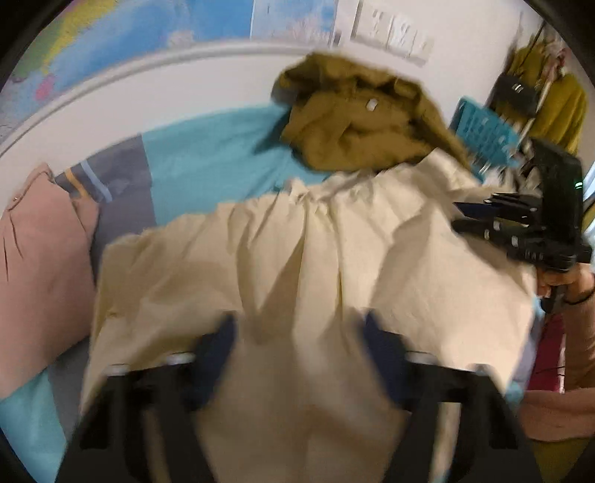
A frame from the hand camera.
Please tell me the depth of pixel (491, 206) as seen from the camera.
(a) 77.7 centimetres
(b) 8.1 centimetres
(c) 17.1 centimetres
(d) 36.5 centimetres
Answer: c
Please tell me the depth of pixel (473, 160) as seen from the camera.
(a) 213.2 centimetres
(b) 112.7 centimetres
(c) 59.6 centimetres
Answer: c
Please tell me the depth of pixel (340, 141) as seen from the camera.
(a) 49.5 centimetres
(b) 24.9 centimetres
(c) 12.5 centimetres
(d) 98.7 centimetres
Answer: b
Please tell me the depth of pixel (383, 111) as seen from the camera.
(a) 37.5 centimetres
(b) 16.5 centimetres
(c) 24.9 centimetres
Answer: c
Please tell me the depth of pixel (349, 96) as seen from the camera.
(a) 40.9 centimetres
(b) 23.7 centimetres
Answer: b
